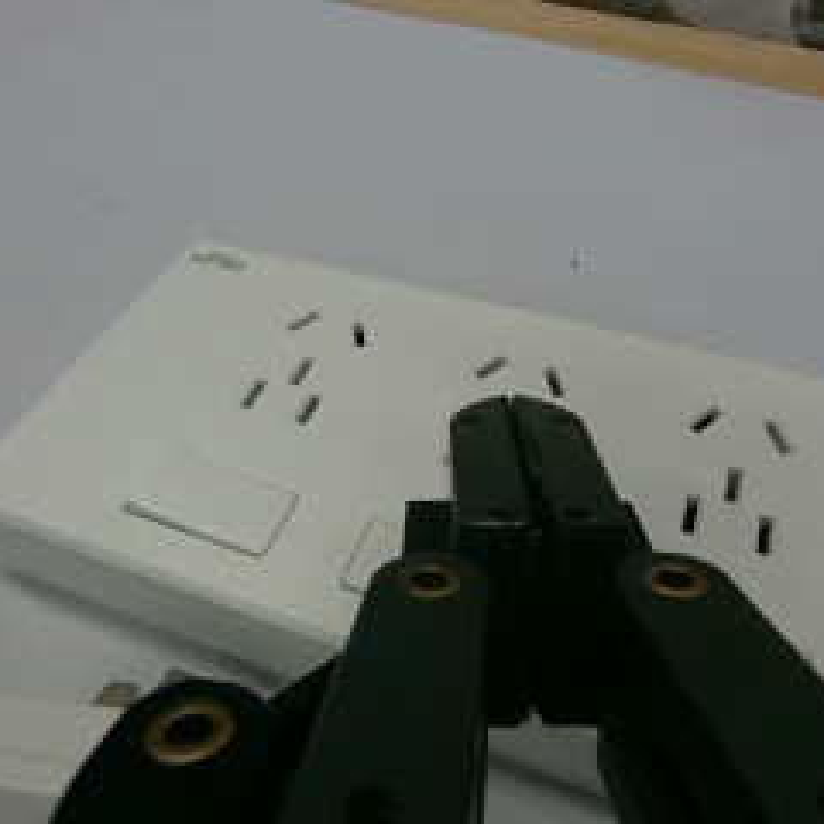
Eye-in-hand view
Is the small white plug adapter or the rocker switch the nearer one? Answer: small white plug adapter
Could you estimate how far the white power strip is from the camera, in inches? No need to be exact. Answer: 5
